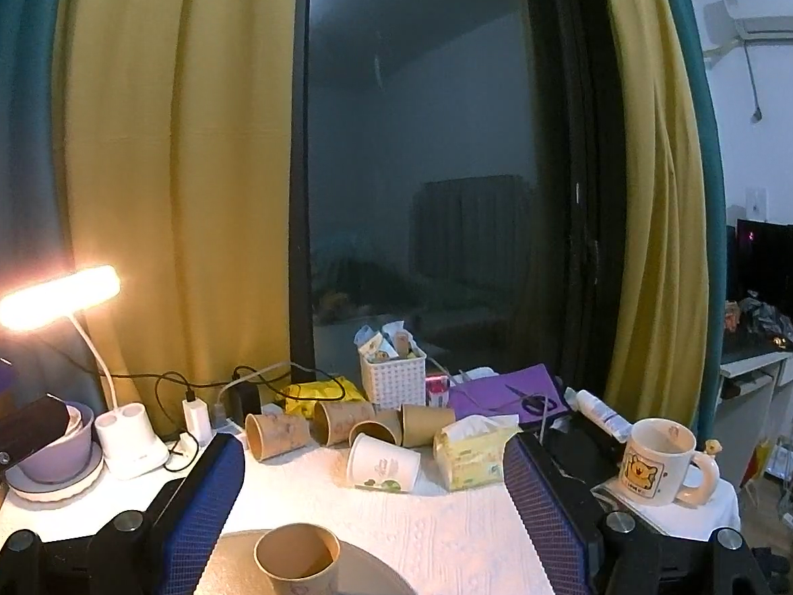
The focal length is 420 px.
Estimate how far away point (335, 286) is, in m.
0.844
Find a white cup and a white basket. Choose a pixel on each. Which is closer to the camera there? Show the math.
White cup: at (657, 457), depth ≈ 39.5 cm
White basket: at (392, 384), depth ≈ 67.8 cm
Compare the depths: 39.5 < 67.8
Closer to the camera: white cup
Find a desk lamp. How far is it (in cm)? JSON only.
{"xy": [134, 451], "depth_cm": 55.0}
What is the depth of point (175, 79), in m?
0.492
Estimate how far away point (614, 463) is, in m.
0.496
